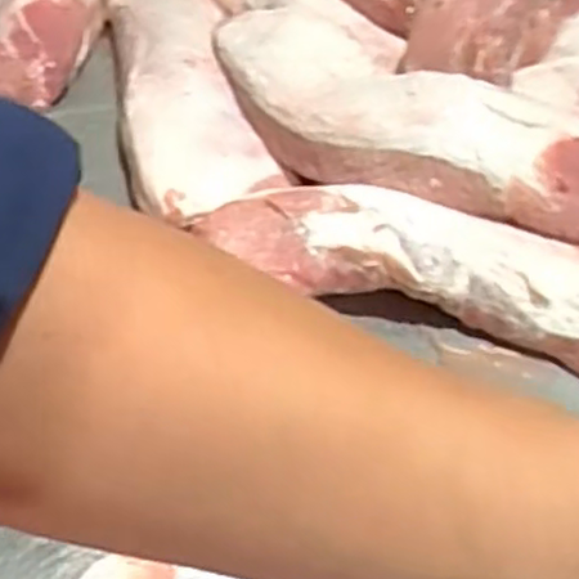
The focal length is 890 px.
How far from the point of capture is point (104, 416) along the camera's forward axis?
21.7 cm

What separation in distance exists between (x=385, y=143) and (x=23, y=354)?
52.6cm

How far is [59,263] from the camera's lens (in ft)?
0.705

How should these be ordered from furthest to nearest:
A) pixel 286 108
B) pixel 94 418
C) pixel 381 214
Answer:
pixel 286 108 > pixel 381 214 > pixel 94 418

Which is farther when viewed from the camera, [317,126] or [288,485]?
[317,126]

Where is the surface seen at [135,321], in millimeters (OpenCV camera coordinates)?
(-38, 8, 217)

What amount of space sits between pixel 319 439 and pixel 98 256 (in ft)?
0.236

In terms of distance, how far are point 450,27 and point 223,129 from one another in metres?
0.221

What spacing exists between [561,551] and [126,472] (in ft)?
0.370

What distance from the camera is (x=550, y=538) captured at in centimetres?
22.9

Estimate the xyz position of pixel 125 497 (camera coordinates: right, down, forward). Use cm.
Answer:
(-4.2, 5.3, 22.5)

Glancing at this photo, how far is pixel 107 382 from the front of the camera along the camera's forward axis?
21.5 centimetres

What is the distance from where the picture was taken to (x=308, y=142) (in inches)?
28.74

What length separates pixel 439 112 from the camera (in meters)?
0.700

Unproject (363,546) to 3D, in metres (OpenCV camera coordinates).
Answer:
(0.019, 0.066, 0.228)

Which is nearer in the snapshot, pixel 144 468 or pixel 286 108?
pixel 144 468

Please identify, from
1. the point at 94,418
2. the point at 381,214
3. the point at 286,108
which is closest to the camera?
the point at 94,418

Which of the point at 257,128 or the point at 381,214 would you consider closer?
the point at 381,214

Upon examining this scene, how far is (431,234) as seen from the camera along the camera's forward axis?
0.680m

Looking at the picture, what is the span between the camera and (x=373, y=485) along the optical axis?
0.740ft

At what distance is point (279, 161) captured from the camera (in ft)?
2.501

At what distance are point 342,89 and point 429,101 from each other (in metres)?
0.080

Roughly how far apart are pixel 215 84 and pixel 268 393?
0.606m
